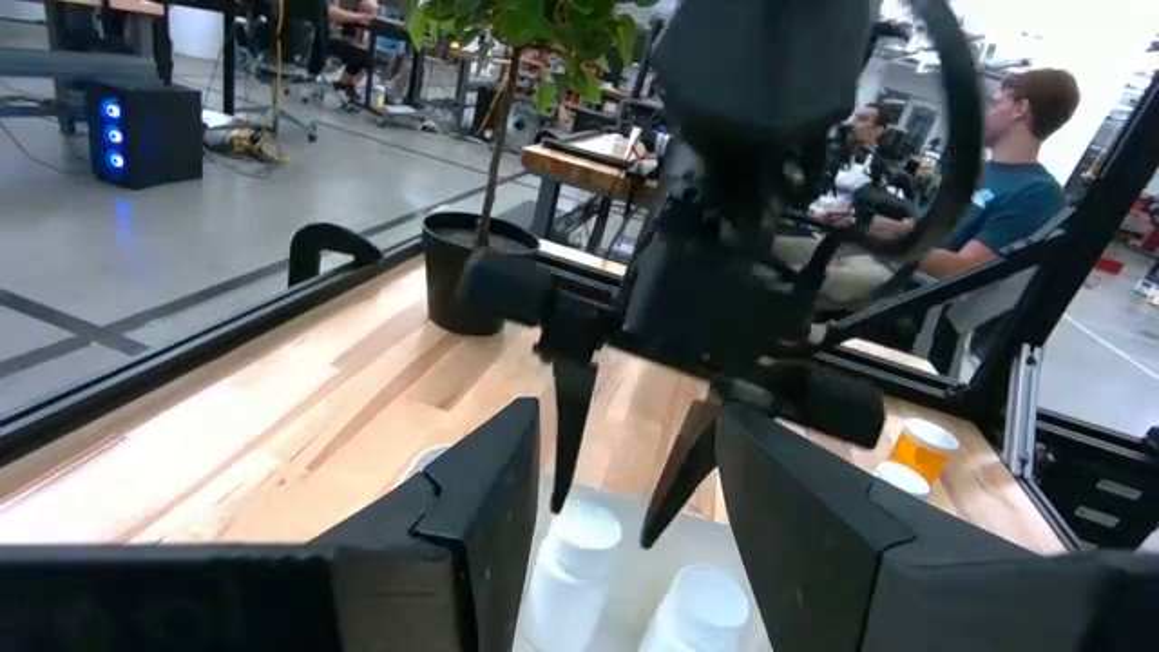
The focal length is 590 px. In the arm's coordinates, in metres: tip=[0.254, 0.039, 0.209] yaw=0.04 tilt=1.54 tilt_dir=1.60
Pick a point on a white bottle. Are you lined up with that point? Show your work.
White bottle: at (576, 549)
Where the gripper would land, going straight down: below the image
Error right in the image ≈ 0.020 m
Error up in the image ≈ 0.130 m
Image right, in the arm's axes = (cos(yaw), sin(yaw)) = (cos(0.04), sin(0.04)) = (0.999, 0.040)
Image up, in the arm's axes = (-sin(yaw), cos(yaw)) = (-0.040, 0.999)
Move = error right × image right + error up × image up = 0.020 × (0.999, 0.040) + 0.130 × (-0.040, 0.999) = (0.015, 0.131) m
Goal = tip + move = (0.254, 0.039) + (0.015, 0.131) = (0.269, 0.170) m
Length of the move = √(0.015² + 0.131²) = 0.132 m
Lined up (within 0.02 m)? 0.132 ≥ 0.02, so no
